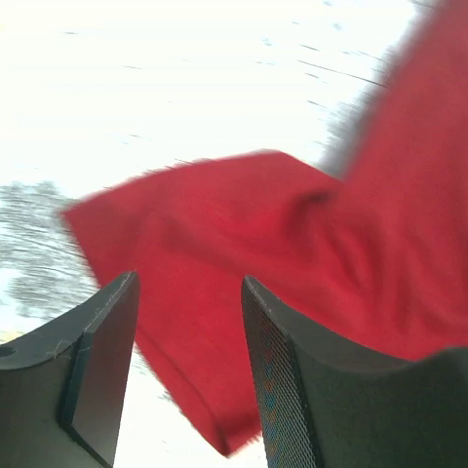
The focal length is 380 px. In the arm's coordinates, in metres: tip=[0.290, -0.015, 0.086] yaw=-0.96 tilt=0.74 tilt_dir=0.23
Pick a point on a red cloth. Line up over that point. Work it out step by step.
Red cloth: pixel (394, 255)
Going straight down, the gripper lands at: (148, 246)
Error right in the picture: about 0.149 m
Error up in the picture: about -0.010 m
Picture right, in the arm's axes = (cos(yaw), sin(yaw)) = (cos(-0.96), sin(-0.96)) = (0.574, -0.819)
Picture up, in the arm's axes = (-sin(yaw), cos(yaw)) = (0.819, 0.574)
Move = error right * picture right + error up * picture up = 0.149 * (0.574, -0.819) + (-0.010) * (0.819, 0.574) = (0.077, -0.128) m
Goal = tip + move = (0.290, -0.015) + (0.077, -0.128) = (0.367, -0.143) m
Length of the move = sqrt(0.077^2 + (-0.128)^2) = 0.149 m
Lined up to begin with (within 0.02 m)? 0.149 >= 0.02, so no
